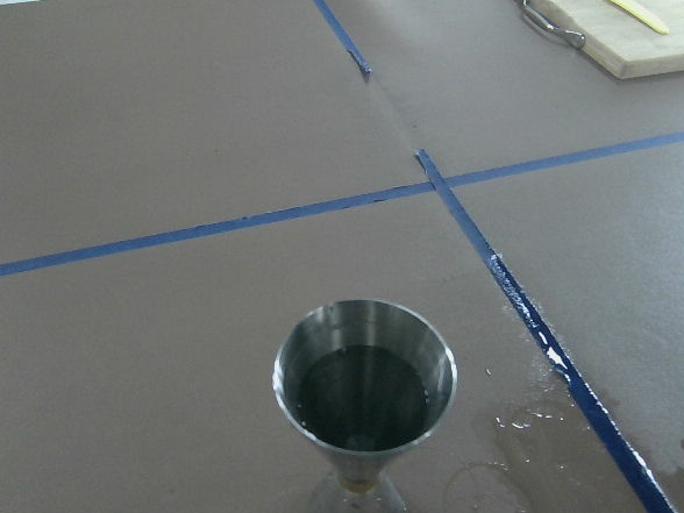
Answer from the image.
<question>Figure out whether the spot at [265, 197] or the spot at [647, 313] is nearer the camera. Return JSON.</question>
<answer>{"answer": "spot at [647, 313]"}</answer>
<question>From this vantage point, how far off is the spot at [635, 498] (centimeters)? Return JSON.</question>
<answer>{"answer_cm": 22.9}</answer>
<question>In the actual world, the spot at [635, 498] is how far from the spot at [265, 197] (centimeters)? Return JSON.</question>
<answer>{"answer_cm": 26.8}</answer>
